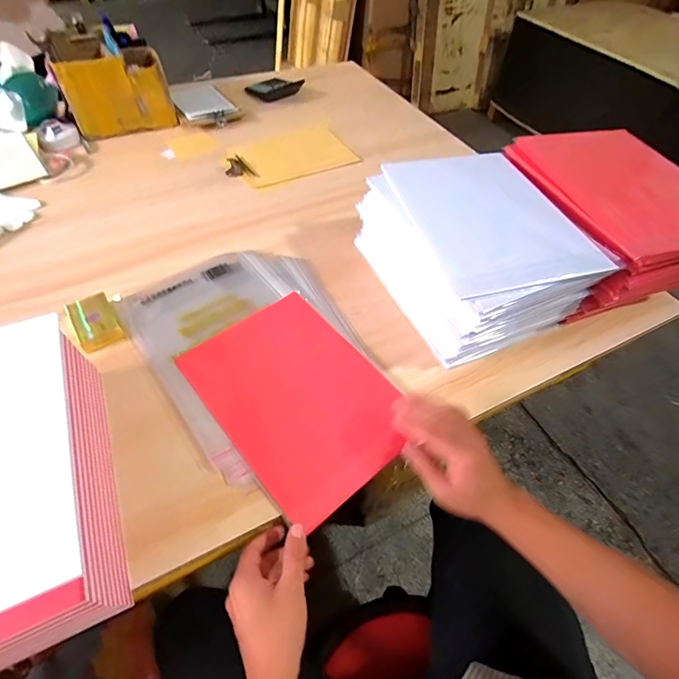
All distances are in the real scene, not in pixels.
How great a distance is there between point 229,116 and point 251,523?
0.922 metres

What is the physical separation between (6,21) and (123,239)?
0.809m

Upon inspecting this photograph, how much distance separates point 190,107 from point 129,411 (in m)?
0.878

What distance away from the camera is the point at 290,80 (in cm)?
113.4

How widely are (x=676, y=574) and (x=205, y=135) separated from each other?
1.703 meters

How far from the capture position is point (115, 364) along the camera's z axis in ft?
1.831

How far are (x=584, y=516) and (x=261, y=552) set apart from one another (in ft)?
3.890

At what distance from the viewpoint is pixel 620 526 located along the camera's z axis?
119.6 centimetres

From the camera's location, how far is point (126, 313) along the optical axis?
1.989 ft

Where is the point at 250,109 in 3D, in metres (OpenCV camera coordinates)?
(-0.232, -0.598, 1.048)

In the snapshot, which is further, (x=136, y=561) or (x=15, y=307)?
(x=15, y=307)

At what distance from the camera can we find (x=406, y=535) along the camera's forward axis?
45.41 inches

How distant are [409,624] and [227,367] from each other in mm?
463

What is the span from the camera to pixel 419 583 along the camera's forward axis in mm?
1091

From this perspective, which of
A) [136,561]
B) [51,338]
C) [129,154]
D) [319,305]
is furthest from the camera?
[129,154]

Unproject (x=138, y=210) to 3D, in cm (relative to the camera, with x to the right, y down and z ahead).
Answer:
(-39.4, -25.3, 79.1)

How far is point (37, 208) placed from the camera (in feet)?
2.500

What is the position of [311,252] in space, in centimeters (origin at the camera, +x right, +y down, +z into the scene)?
(-5.1, -15.7, 72.2)

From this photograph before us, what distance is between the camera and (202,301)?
0.629 m

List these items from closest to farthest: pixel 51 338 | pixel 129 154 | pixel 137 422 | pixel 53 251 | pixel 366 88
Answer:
pixel 51 338 → pixel 137 422 → pixel 53 251 → pixel 129 154 → pixel 366 88

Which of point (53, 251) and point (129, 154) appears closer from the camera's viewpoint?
point (53, 251)

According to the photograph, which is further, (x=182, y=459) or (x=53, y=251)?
(x=53, y=251)

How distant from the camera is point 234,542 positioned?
0.439 metres
